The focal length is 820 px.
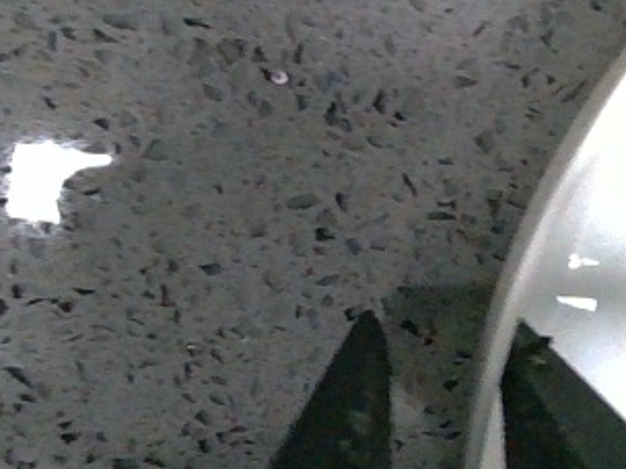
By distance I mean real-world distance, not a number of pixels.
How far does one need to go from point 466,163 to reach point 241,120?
0.027 metres

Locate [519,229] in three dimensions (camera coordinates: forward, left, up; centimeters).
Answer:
(10.2, -2.6, 0.1)

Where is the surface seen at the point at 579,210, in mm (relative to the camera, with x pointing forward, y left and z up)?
(101, -33, 3)

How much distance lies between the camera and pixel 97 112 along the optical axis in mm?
92

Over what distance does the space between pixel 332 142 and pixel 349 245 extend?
1.3cm

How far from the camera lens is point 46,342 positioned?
0.322 feet

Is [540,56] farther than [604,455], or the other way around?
[540,56]

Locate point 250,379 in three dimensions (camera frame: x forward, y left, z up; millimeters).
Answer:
(103, 8, -18)

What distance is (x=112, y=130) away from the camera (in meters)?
0.093

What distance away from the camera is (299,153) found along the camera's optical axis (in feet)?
0.315

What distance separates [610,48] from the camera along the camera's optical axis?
9.7 cm

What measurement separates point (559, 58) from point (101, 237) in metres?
0.058

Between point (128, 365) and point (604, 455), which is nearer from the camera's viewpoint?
point (604, 455)

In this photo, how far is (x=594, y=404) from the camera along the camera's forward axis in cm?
8.1

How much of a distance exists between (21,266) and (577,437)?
0.205ft

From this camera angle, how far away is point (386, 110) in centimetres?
9.6

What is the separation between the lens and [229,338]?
0.101 m

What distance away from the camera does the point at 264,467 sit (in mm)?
107

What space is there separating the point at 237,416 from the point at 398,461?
0.87 inches
